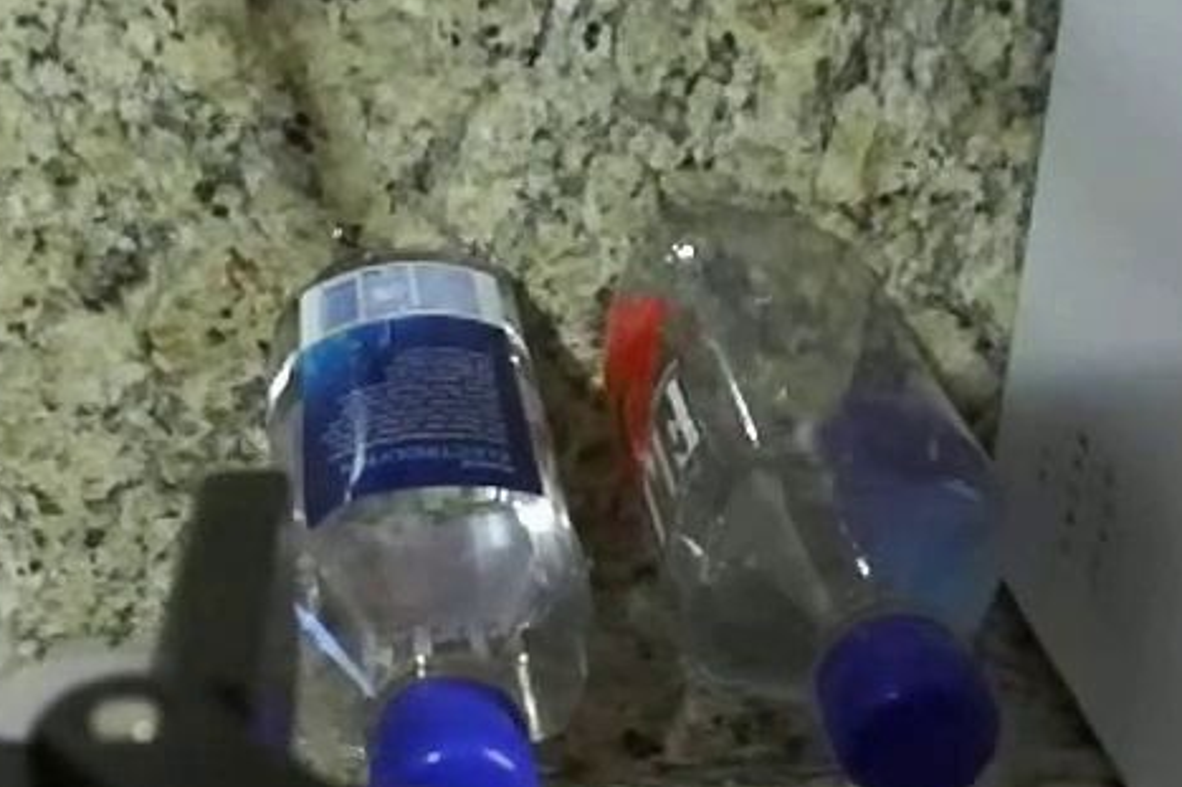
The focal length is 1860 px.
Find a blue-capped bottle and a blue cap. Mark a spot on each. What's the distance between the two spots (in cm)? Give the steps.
Blue-capped bottle: pixel (803, 451), depth ~ 37.0 cm
Blue cap: pixel (904, 684), depth ~ 32.8 cm
Offset across the image ~ 4.0 cm
Depth offset = 37.0 - 32.8 = 4.2 cm
Distance = sqrt(offset across the image**2 + depth offset**2) = sqrt(4.0**2 + 4.2**2) = 5.8 cm
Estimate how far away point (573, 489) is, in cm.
51.0
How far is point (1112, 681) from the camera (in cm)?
43.7
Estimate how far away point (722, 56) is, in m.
0.457
